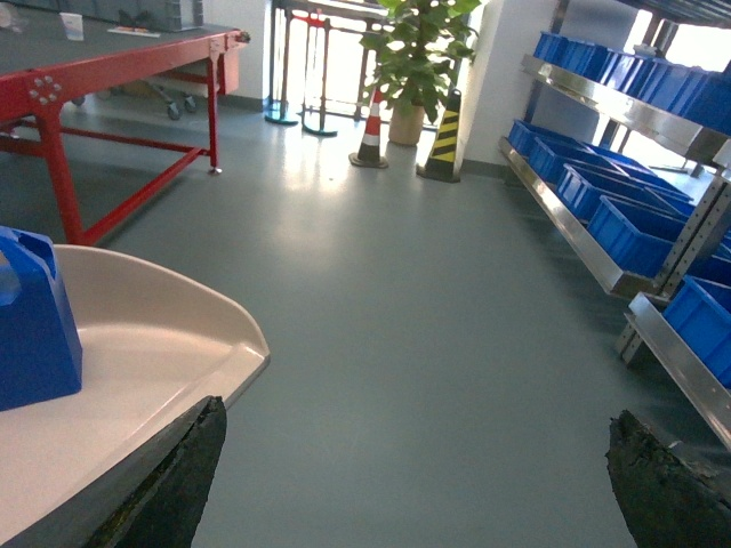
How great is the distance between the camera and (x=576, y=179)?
2.341 m

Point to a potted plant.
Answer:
(417, 58)

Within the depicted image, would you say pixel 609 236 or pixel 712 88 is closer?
pixel 712 88

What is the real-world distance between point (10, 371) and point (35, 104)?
4.756ft

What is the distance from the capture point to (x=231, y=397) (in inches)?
10.46

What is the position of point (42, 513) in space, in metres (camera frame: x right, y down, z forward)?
(-0.148, 0.103, 0.202)

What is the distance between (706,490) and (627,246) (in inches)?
79.34

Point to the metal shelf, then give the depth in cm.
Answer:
[568, 226], 226.9 cm

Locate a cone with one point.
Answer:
[371,130]

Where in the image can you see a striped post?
[444,137]

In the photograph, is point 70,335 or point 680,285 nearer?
point 70,335

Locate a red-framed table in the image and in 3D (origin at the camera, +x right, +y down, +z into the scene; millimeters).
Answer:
(69, 93), at (-973, -604, 1440)

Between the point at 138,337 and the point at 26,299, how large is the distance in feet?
0.263

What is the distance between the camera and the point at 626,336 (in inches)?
76.32

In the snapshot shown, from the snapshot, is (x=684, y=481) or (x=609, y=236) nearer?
(x=684, y=481)

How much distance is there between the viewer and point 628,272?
1.812 metres

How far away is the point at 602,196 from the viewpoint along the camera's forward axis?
2.088 metres

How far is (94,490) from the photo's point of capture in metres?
0.067

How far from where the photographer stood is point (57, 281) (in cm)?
24.4

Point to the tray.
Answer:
(127,355)

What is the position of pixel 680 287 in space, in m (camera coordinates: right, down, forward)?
(1.135, 0.017, 1.686)

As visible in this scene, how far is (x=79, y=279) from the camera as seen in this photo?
0.293m

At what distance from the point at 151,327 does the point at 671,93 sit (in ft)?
6.670
